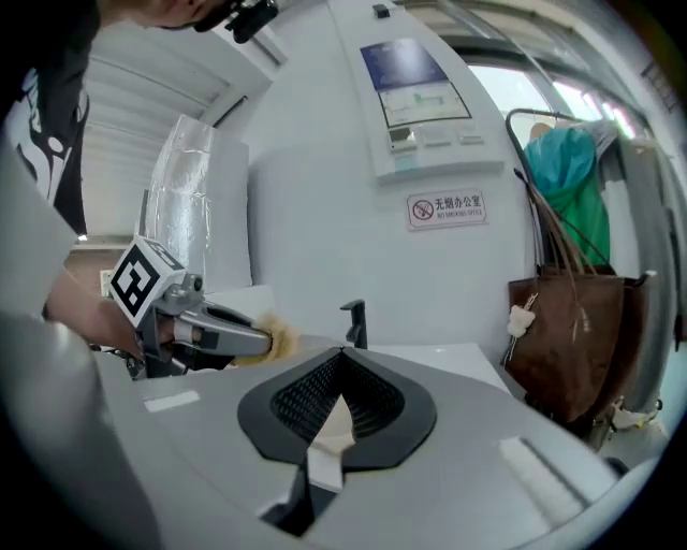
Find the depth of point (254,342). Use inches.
6.1 inches.
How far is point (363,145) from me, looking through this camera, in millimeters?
511 millimeters.
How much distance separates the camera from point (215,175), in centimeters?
47.4 centimeters.
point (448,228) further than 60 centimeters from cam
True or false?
False.
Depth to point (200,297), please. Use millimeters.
166 millimeters.
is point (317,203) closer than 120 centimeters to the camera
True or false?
True.
